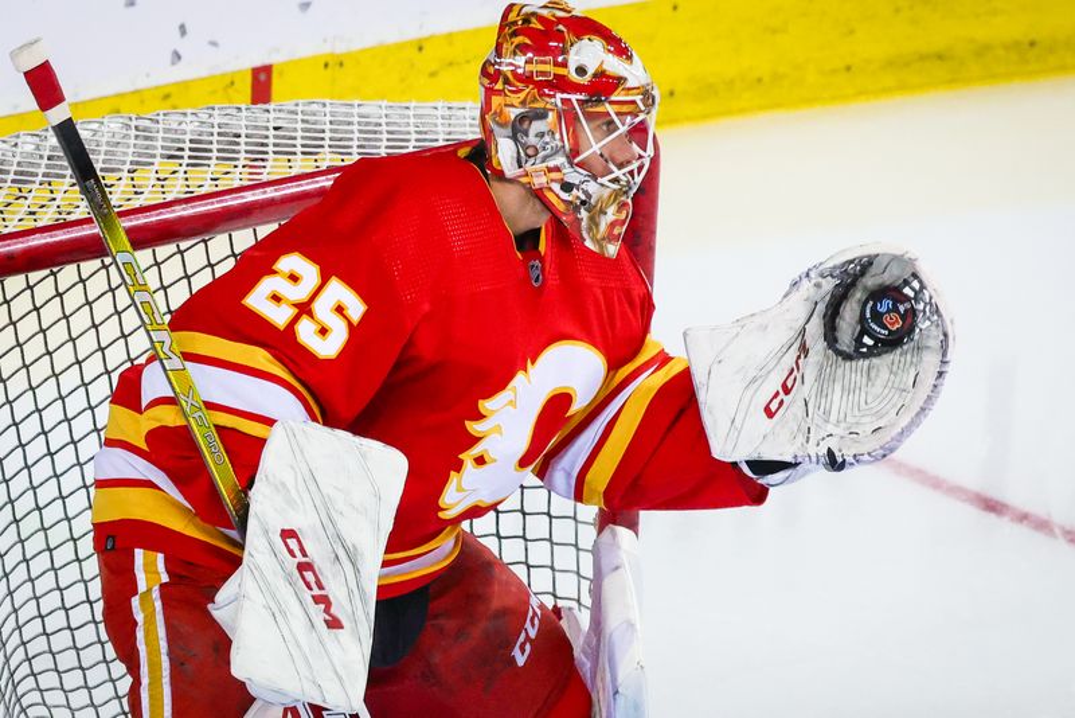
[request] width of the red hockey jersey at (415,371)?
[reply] 73 centimetres.
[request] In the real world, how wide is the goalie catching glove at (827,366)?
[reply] 37 centimetres.
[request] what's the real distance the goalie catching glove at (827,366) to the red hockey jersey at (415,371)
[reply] 60 centimetres.
